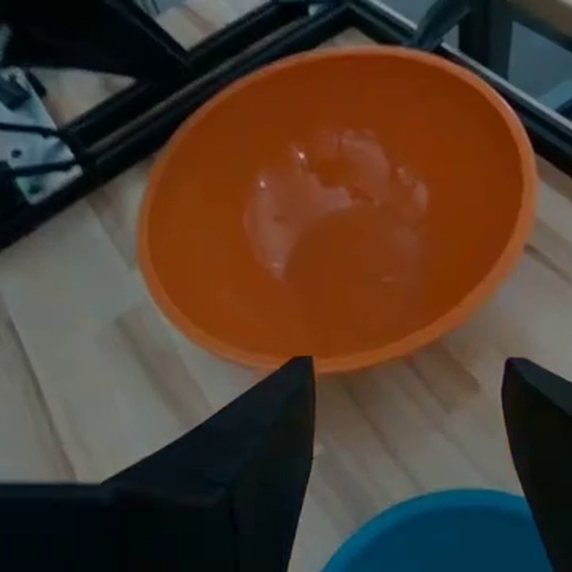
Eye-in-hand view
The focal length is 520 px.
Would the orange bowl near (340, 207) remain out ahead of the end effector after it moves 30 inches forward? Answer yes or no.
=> No.
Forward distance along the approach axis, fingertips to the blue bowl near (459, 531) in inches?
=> About 3.3 inches.
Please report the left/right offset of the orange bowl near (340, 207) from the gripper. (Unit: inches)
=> Approximately 1.0 inches to the left.
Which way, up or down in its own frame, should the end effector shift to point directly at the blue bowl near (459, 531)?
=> Move the gripper down.
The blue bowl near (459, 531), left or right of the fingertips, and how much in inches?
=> Estimate: 1.3 inches to the right.
